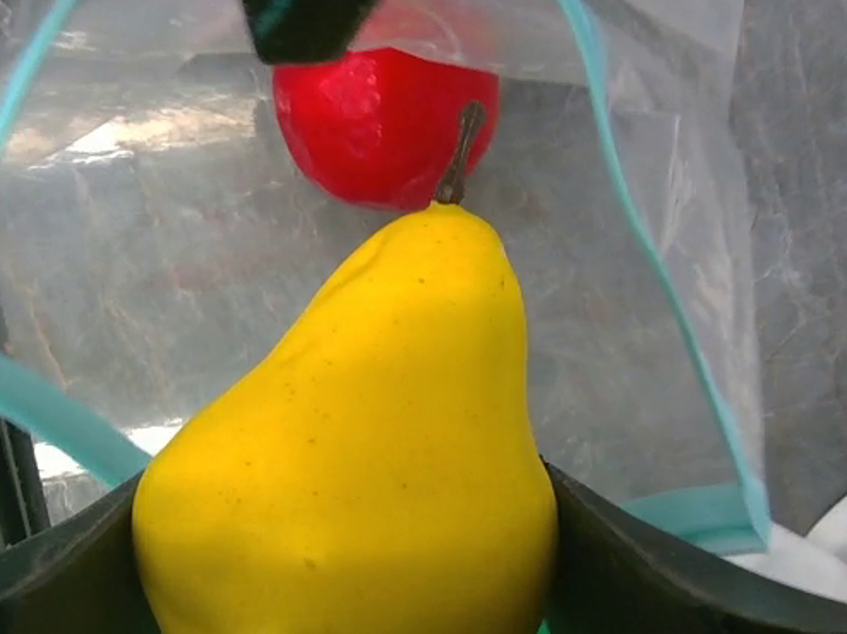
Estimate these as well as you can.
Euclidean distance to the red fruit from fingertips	11.5 cm
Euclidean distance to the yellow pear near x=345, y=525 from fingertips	4.9 cm
